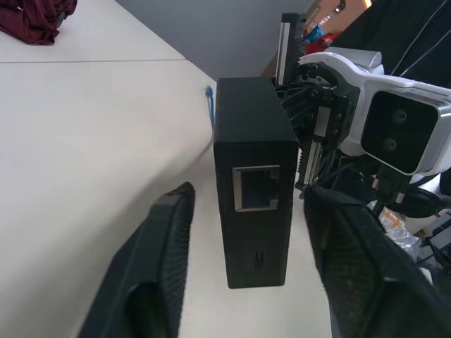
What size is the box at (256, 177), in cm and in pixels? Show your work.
Real span ≈ 8.8 cm
Edge pixels: (256, 78), (256, 286)
Apparent span = 286 − 78 = 208 px
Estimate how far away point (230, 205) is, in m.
0.090
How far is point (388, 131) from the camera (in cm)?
14.8
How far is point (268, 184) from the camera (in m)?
0.088
